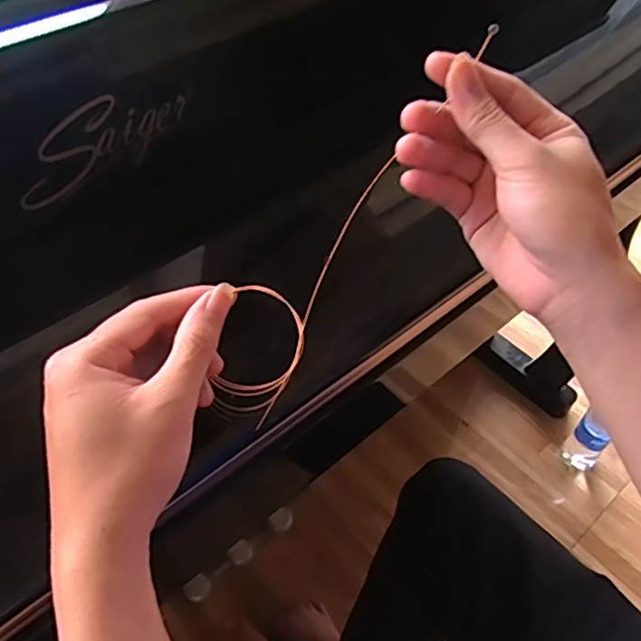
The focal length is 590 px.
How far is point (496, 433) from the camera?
1.191 meters

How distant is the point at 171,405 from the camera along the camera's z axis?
264mm

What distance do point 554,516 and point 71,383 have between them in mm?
1053

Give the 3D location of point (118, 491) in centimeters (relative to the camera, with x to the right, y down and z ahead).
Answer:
(-8.6, 7.2, 24.8)

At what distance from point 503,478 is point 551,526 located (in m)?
0.117

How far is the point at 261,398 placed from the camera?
29.2cm

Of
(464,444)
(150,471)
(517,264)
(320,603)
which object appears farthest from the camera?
(464,444)

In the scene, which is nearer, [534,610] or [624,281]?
[624,281]

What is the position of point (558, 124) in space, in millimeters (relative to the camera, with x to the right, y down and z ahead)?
(126, -104, 311)

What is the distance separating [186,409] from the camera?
10.64 inches

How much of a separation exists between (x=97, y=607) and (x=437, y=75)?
29.1 centimetres

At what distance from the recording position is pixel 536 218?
285mm

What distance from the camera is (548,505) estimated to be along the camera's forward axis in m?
1.103

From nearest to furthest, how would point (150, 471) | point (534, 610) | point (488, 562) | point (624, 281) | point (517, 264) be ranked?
point (150, 471) → point (624, 281) → point (517, 264) → point (534, 610) → point (488, 562)

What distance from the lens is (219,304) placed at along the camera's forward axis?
0.293m

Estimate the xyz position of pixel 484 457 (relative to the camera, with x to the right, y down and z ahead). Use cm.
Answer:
(32.6, 27.2, 116.3)

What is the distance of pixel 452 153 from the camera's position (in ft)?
1.048

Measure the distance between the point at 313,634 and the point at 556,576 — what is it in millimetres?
531

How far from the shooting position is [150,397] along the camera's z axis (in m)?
0.261

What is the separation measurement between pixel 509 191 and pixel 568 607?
39.1cm

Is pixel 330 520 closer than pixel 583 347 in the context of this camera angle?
No

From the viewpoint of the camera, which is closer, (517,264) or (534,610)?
(517,264)
